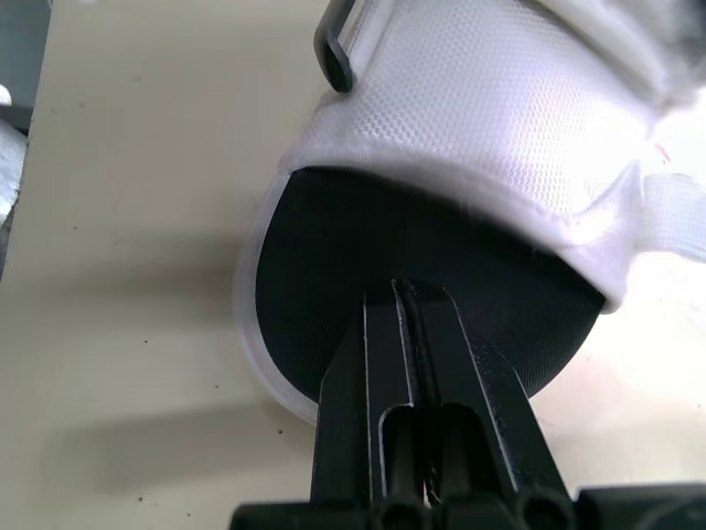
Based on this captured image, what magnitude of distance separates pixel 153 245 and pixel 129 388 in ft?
0.118

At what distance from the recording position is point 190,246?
11.4 centimetres

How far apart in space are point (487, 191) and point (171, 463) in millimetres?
95

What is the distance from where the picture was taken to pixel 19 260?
4.07 inches

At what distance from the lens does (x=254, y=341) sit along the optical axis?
104 millimetres

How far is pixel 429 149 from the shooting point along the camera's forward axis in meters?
0.085

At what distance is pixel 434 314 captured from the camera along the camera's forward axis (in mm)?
74

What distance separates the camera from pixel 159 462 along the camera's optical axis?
101 millimetres

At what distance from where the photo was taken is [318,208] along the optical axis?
0.330 feet

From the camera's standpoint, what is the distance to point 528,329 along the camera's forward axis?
106 millimetres

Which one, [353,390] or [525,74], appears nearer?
[353,390]

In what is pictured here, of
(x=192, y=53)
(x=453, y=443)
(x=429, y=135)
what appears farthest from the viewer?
(x=192, y=53)

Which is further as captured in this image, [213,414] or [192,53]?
[192,53]

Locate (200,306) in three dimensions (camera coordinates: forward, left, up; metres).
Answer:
(0.110, 0.039, -0.010)

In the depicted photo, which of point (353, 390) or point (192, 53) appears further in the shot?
point (192, 53)

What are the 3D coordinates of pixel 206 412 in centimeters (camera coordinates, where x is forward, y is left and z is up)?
(10.5, 3.6, -3.5)

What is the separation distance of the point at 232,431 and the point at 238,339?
2.2 centimetres

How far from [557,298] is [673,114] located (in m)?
0.059

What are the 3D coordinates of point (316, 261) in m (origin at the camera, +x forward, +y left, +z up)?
(0.099, 0.009, 0.002)

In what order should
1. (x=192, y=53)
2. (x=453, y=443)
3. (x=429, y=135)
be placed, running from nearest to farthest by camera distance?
(x=453, y=443) → (x=429, y=135) → (x=192, y=53)

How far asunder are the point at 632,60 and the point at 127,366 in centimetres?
14.3

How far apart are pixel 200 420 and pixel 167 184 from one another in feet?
0.207

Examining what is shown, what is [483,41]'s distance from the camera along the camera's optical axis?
89 millimetres
